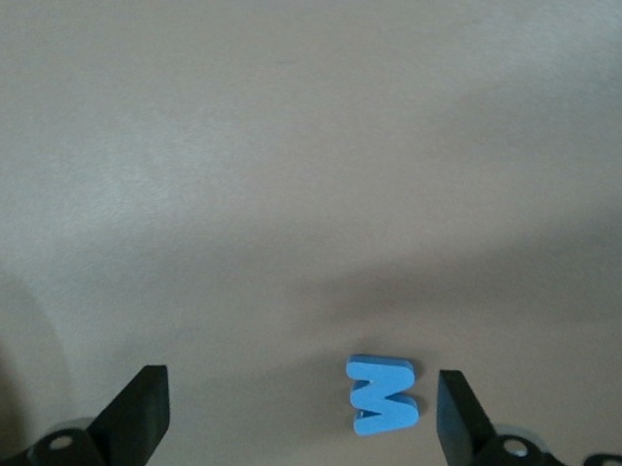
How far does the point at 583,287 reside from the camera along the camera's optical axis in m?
0.197

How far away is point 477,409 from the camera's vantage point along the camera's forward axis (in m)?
0.123

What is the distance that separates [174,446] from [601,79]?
270 mm

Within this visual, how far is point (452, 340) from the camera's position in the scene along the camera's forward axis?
21.2 cm

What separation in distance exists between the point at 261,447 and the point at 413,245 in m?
0.132

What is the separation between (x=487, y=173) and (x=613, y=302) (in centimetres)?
8.0

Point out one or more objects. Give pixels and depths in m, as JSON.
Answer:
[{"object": "blue letter", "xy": [381, 395], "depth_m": 0.217}]

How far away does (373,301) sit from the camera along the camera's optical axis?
0.706 ft

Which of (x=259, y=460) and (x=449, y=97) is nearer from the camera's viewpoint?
(x=449, y=97)

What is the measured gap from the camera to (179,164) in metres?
0.218

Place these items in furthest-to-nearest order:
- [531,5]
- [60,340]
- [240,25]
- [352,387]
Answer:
1. [60,340]
2. [352,387]
3. [240,25]
4. [531,5]

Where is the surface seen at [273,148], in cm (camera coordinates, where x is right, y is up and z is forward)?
(-1.7, 3.9, 20.9)

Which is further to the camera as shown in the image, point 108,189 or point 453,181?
point 108,189

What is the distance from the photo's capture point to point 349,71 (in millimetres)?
196

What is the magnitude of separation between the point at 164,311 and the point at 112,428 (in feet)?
0.391

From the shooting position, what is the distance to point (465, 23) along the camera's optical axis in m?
0.184

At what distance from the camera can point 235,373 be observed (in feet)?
0.772

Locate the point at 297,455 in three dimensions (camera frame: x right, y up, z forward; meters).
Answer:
(-0.007, -0.115, 0.239)
